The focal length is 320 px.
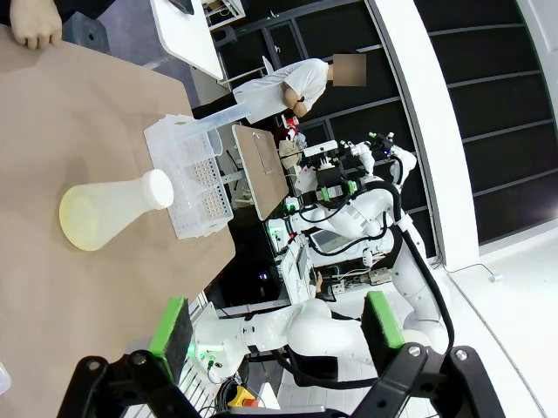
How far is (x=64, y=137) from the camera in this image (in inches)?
16.52

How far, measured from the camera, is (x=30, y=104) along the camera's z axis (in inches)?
13.76

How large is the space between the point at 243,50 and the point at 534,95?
4.705m

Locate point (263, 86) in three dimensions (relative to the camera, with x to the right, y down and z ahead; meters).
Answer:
(-0.102, -0.914, 2.124)

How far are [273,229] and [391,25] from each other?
3.738 m

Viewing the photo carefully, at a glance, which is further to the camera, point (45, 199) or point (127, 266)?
point (127, 266)

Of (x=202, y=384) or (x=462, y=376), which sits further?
(x=202, y=384)

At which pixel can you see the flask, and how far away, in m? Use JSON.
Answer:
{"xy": [109, 210], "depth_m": 0.380}

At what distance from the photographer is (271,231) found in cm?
196.8

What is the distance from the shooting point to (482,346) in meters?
2.423

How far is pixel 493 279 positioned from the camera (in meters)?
3.377

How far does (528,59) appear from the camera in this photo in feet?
11.021

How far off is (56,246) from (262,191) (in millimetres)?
1697

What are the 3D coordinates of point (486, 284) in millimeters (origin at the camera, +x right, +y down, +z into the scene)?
(2678, 892, 3368)

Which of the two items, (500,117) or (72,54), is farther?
(500,117)

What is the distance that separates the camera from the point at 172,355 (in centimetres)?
11.0

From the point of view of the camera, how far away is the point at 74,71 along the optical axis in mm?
457

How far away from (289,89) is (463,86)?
324.0cm
